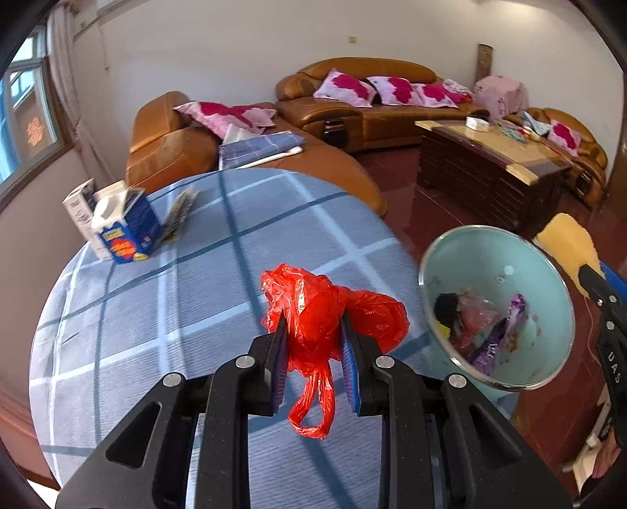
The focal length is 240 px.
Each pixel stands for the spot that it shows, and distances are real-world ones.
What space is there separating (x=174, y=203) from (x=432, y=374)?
1.405 ft

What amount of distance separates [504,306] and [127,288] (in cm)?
55.3

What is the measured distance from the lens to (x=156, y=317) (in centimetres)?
21.2

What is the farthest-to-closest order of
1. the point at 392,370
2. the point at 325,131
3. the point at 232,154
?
the point at 325,131 > the point at 232,154 > the point at 392,370

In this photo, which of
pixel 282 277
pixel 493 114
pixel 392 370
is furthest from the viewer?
pixel 493 114

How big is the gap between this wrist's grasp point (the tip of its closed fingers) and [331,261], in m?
0.11

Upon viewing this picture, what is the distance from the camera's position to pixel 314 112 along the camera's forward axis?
4.900ft

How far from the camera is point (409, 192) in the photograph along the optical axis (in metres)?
1.44

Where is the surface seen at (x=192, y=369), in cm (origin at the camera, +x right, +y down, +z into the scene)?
(-10.3, 9.5, 17.1)

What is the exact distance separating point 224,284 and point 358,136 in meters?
1.80

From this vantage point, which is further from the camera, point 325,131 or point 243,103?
point 243,103

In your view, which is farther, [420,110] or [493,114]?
[493,114]

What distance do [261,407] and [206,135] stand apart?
1338 mm

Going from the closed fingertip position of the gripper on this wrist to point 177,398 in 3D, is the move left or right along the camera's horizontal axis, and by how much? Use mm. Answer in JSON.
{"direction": "left", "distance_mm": 40}

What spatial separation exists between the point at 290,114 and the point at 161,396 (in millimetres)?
1995

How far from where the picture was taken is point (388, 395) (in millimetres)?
62

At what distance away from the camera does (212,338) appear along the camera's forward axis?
0.19 m

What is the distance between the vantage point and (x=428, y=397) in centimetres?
6.2

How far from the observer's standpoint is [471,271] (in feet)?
1.01

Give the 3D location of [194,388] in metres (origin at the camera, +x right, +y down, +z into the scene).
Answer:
(-0.041, 0.045, 0.066)

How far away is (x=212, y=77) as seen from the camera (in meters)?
1.69

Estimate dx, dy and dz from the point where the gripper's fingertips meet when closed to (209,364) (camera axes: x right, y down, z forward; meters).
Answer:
(-0.087, 0.054, 0.044)

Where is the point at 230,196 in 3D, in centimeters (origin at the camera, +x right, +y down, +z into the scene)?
(-12.9, -9.4, 35.2)

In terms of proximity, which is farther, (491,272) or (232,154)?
(232,154)

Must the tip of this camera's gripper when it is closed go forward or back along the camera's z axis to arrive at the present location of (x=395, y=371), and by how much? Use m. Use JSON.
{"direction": "back", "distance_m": 0.061}

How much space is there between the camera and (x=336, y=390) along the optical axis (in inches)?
5.75

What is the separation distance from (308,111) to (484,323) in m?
1.72
